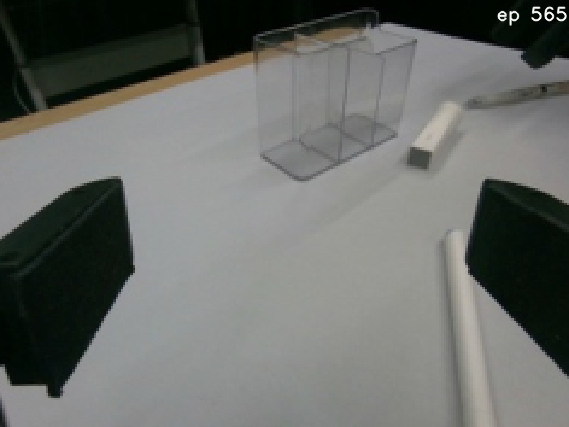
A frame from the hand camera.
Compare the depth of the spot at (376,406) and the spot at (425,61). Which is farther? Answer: the spot at (425,61)
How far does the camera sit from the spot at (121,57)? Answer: 68.8 in
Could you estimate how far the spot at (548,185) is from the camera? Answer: 12.0 in
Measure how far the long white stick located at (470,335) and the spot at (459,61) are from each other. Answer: 18.1 in
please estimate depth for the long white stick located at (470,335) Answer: 7.6 in
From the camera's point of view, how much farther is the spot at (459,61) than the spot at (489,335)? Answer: 13.0 in
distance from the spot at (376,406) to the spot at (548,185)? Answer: 9.3 in
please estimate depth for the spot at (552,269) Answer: 3.0 in
